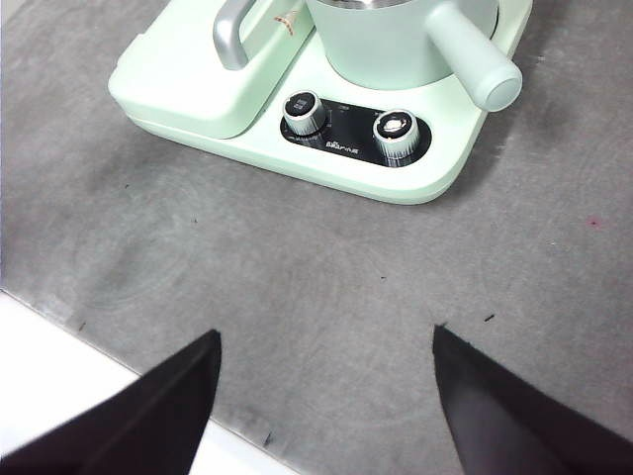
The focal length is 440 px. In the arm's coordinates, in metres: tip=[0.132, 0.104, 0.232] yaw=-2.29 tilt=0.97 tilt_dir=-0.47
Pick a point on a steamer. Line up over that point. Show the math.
Steamer: at (386, 41)
Spot straight below the gripper: (431, 443)
Error right in the image ≈ 0.012 m, ignoring height (the point only appears left of the landing spot because of the viewpoint)
Error up in the image ≈ 0.258 m
Image right, in the arm's axes = (cos(yaw), sin(yaw)) = (cos(-2.29), sin(-2.29)) = (-0.659, -0.752)
Image up, in the arm's axes = (-sin(yaw), cos(yaw)) = (0.752, -0.659)
Move = error right × image right + error up × image up = 0.012 × (-0.659, -0.752) + 0.258 × (0.752, -0.659) = (0.186, -0.179) m
Goal = tip + move = (0.132, 0.104) + (0.186, -0.179) = (0.318, -0.075) m
Distance to move = √(0.186² + (-0.179)²) = 0.258 m
Lined up before moving (within 0.02 m)? 0.258 ≥ 0.02, so no
